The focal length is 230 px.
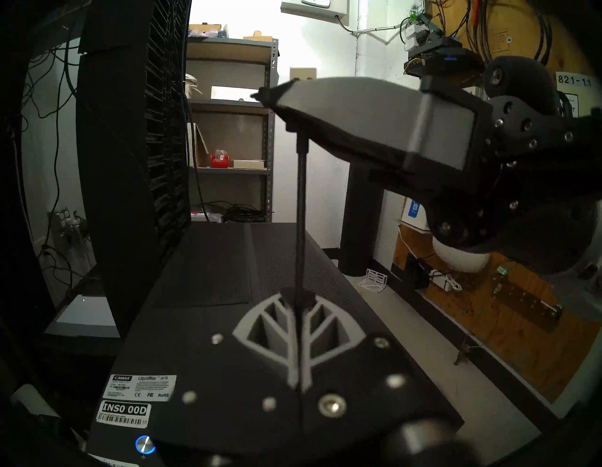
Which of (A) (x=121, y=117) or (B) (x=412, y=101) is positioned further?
(A) (x=121, y=117)

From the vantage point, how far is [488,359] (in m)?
0.869

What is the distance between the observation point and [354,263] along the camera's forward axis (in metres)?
1.822

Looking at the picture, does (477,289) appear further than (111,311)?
Yes

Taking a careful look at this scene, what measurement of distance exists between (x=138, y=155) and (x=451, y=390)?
132.9 centimetres

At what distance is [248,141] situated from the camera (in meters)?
1.582

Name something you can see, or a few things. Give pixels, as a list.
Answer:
- cable (301,208)

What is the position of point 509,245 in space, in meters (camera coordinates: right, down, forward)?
(0.093, 0.006, 0.087)

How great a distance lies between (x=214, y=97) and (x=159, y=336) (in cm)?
135.8

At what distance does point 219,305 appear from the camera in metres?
0.320

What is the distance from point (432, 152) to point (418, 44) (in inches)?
62.29

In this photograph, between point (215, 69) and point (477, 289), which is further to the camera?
point (215, 69)

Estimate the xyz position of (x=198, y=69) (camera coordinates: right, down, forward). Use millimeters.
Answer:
(-663, -1062, 1342)

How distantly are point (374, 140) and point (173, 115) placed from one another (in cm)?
61.8

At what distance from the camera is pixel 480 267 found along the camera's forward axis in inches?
33.76

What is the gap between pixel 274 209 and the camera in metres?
1.789

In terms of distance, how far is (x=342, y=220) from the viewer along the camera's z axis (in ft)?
6.465

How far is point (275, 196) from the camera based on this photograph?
1761 mm
